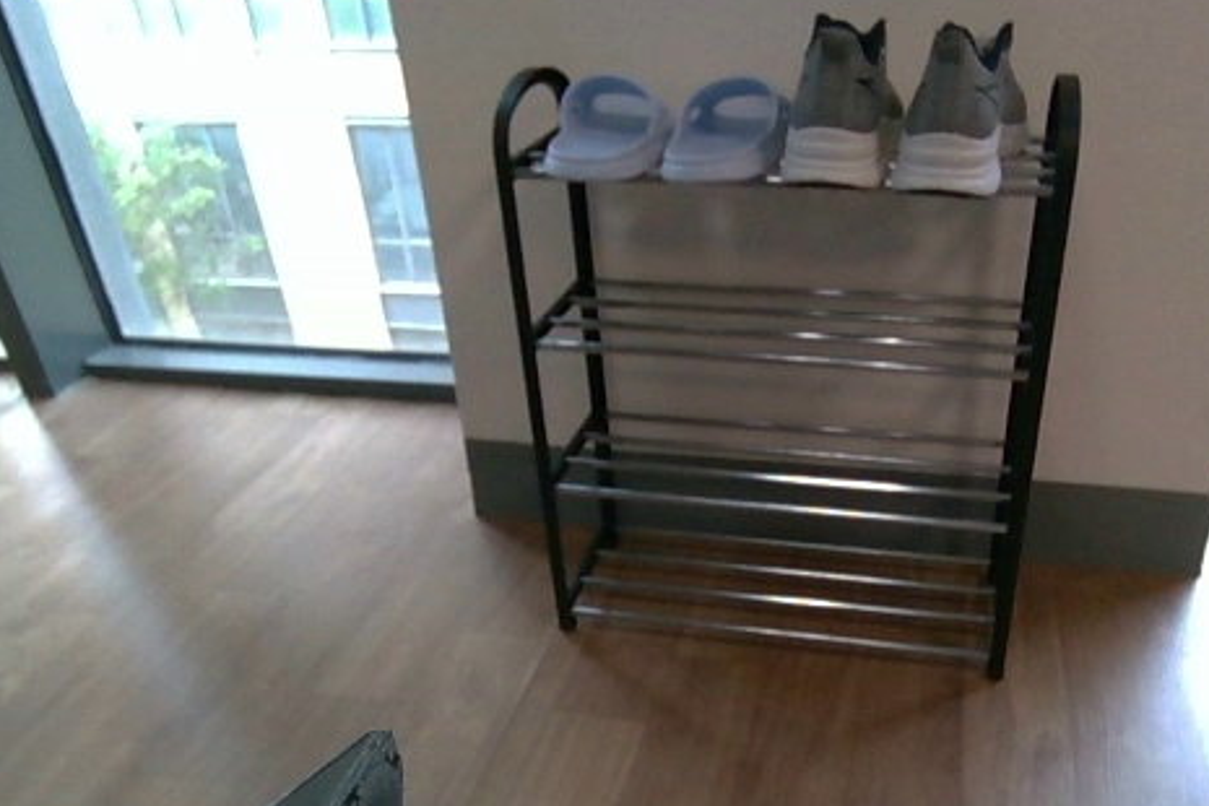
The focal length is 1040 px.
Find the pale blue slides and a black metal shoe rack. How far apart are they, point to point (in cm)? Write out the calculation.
Pale blue slides: at (664, 131), depth ≈ 93.8 cm
Black metal shoe rack: at (1038, 328), depth ≈ 95.6 cm
Difference across the image ≈ 38.7 cm
Depth difference = 95.6 - 93.8 = 1.8 cm
Straight-line distance = sqrt(difference across the image^2 + depth difference^2) = sqrt(38.7^2 + 1.8^2) = 38.7 cm
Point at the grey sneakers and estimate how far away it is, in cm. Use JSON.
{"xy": [955, 97], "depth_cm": 84.1}
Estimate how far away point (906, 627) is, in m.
1.16
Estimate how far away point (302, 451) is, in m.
1.54
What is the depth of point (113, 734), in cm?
104.0
